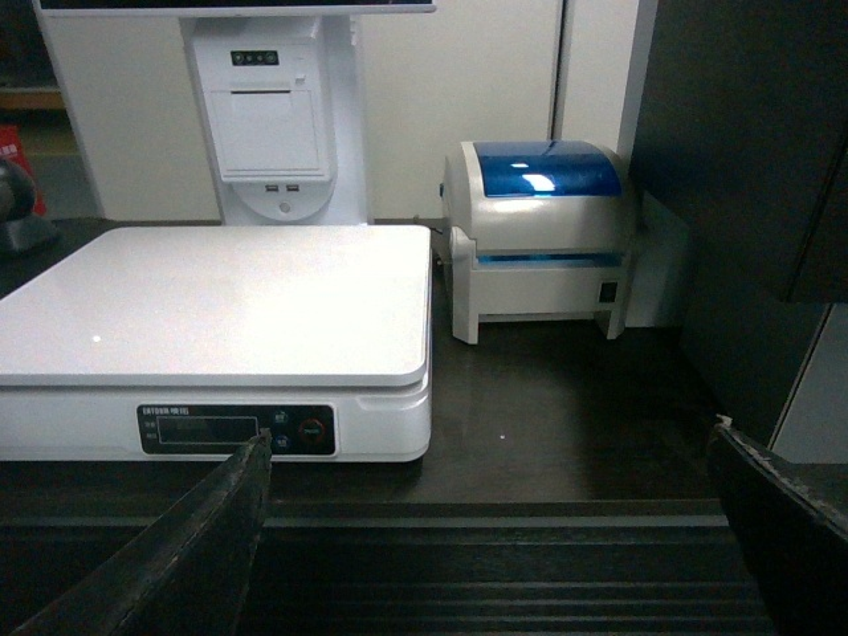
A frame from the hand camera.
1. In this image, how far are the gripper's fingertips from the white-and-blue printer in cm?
~40.6 centimeters.
